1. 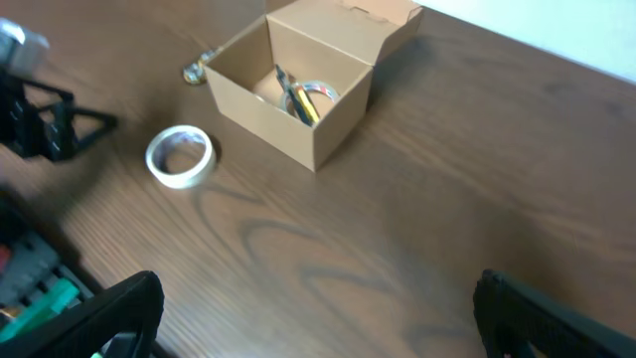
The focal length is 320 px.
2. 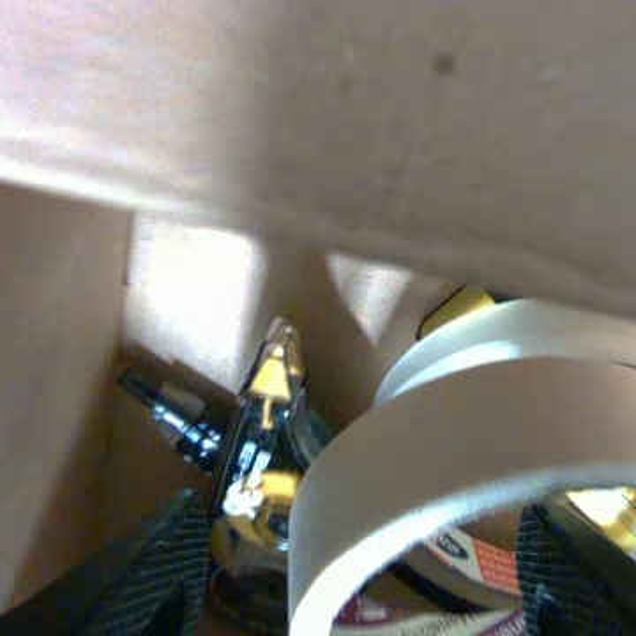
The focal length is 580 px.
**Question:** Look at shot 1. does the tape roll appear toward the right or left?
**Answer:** left

